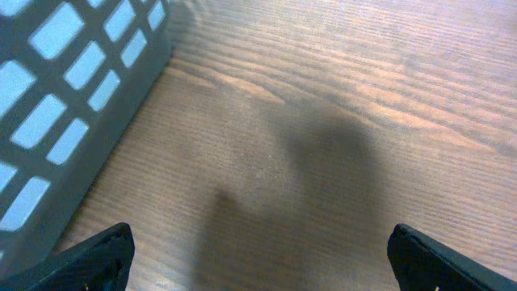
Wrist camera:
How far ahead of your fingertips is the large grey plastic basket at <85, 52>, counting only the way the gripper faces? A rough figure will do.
approximately 7 centimeters
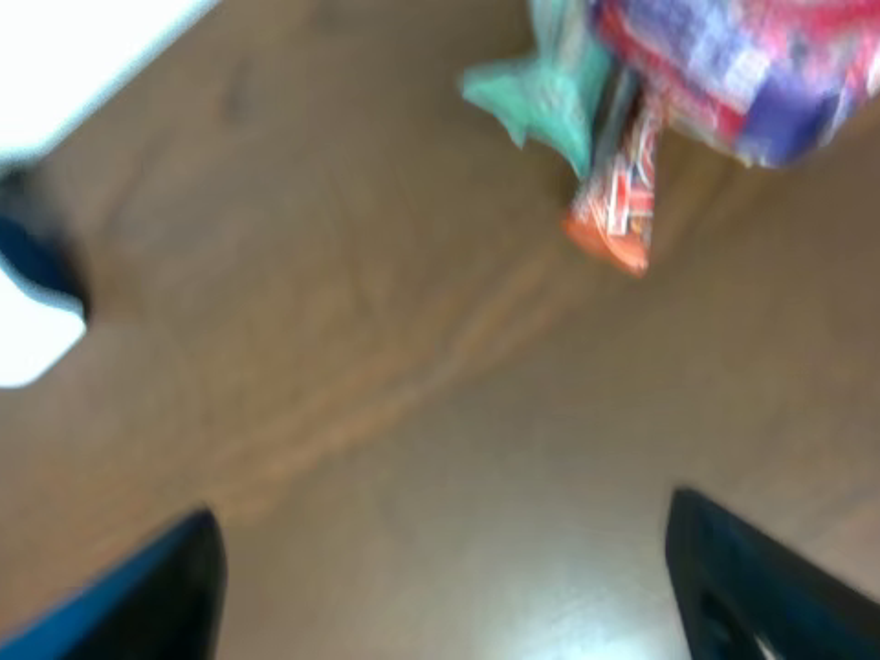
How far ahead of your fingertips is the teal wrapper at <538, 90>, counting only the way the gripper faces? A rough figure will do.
approximately 28 centimeters
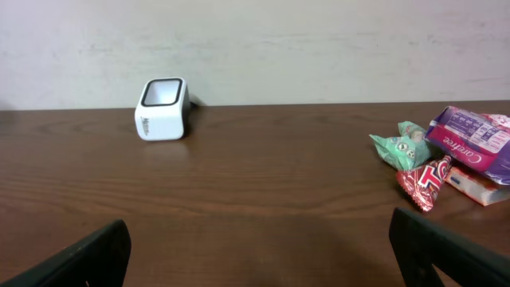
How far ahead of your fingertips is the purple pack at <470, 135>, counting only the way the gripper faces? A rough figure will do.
approximately 21 centimeters
